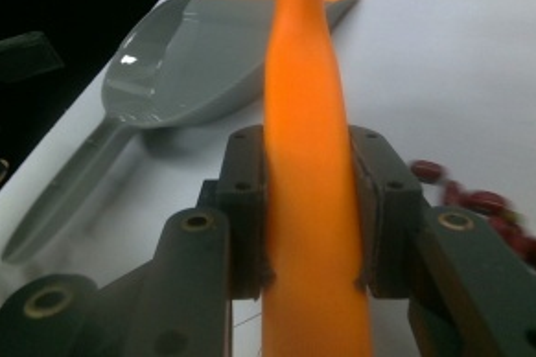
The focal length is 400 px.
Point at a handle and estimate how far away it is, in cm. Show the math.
Position in the image: (56, 205)
Endpoints: (10, 262), (122, 123)
Apparent size = √((122 - 10)² + (262 - 123)²) = 179 px
Real size ≈ 10.1 cm
Depth = focal length · real size / apparent size = 400 · 10.1 / 179 = 22.6 cm
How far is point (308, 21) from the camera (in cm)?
9.4
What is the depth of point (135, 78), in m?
0.31
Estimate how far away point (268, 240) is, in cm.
8.0
